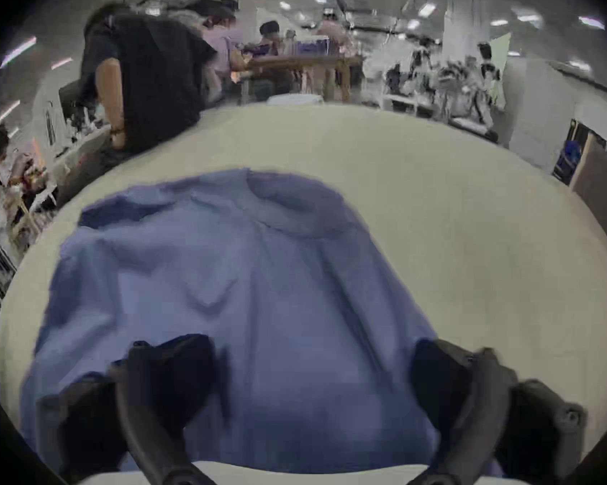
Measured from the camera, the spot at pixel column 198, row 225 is 15.5 cm away.
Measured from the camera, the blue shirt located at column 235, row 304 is 11.2 cm away.
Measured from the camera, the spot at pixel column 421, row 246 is 15.1 cm away.
